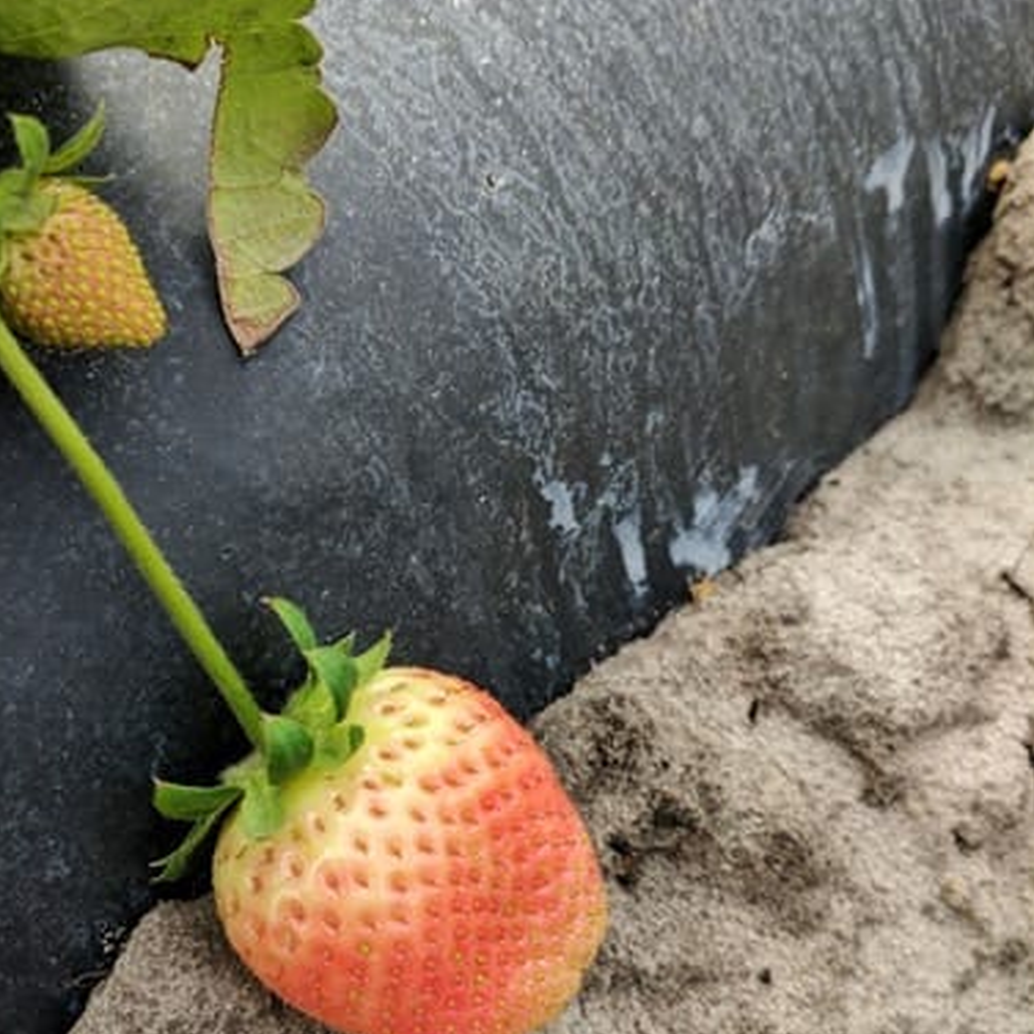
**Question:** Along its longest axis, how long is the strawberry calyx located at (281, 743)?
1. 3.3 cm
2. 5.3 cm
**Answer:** 1. 3.3 cm

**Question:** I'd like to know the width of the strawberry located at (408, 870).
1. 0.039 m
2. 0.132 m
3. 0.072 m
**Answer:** 1. 0.039 m

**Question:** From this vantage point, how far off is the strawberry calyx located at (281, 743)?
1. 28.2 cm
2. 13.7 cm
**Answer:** 1. 28.2 cm

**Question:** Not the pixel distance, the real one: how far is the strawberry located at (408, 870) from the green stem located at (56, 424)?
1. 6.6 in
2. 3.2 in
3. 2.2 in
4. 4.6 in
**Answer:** 3. 2.2 in

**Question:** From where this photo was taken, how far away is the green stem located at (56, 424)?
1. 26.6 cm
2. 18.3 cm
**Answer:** 1. 26.6 cm

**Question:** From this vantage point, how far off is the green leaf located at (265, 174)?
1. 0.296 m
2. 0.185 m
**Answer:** 1. 0.296 m

